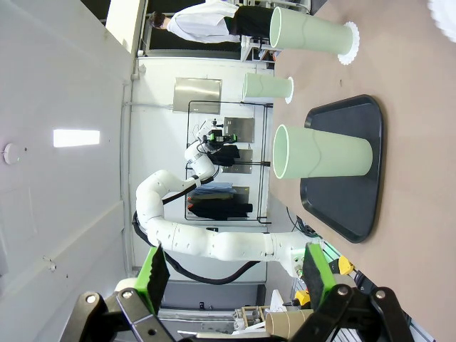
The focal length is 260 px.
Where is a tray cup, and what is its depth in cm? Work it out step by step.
Position in the image: (324, 152)
Edge pixels: (322, 131), (322, 177)
Size in the image = 177 - 131 = 46 px
Actual size ≈ 7.3 cm
Depth = focal length · actual size / size in the image = 260 · 7.3 / 46 = 41.3 cm
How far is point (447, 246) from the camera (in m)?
0.220
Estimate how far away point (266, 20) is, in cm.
205.0
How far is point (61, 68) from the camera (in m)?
2.011
